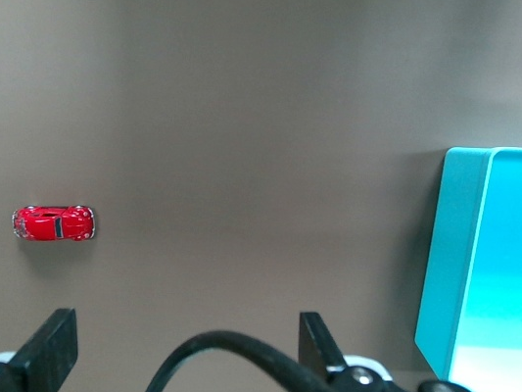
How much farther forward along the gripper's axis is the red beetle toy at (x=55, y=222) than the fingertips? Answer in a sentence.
The along-axis distance from the fingertips to the red beetle toy at (x=55, y=222) works out to 0.282 m.
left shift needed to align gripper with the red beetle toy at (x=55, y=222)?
Yes.
